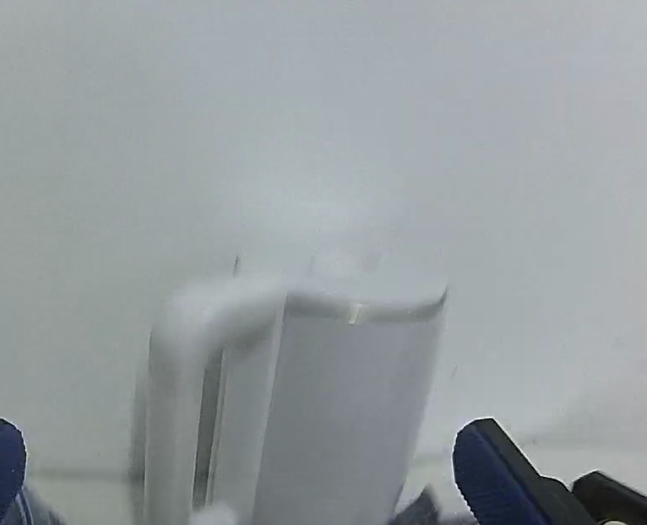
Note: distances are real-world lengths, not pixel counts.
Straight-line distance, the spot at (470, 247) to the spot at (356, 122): 15 centimetres.
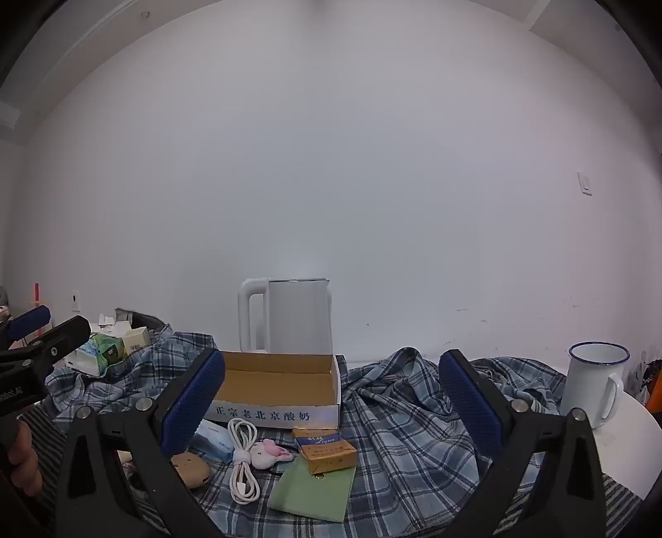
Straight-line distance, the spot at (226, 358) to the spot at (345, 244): 37 centimetres.
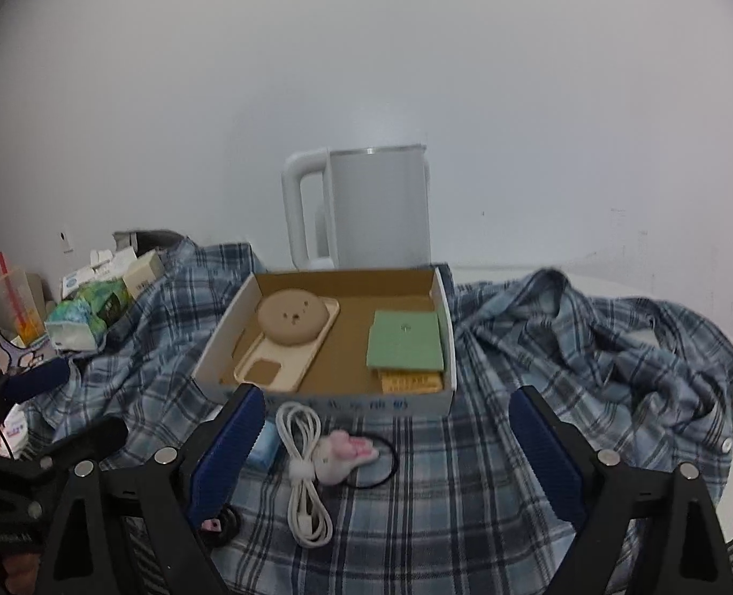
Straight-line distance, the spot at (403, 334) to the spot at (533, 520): 21 centimetres.
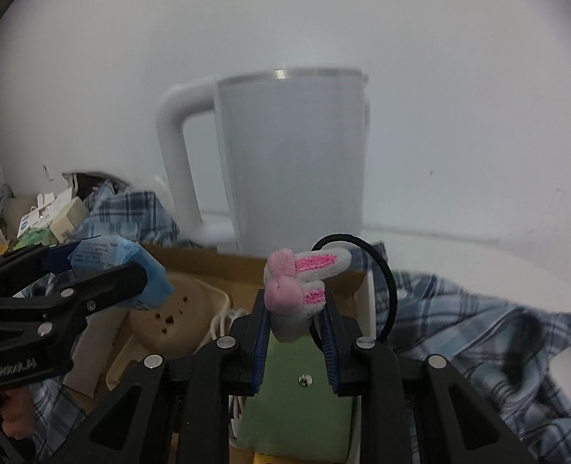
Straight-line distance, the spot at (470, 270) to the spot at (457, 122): 19 centimetres.
